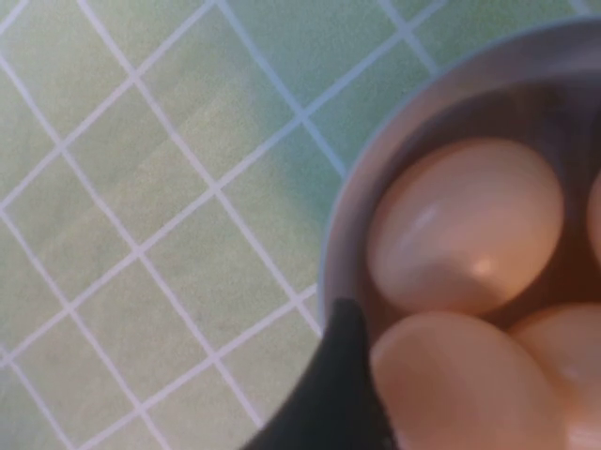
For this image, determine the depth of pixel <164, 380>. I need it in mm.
221

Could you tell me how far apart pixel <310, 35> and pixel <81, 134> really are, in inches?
3.7

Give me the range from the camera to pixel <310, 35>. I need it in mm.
184

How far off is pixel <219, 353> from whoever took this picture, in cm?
21.2

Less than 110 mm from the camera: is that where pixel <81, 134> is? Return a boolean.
False

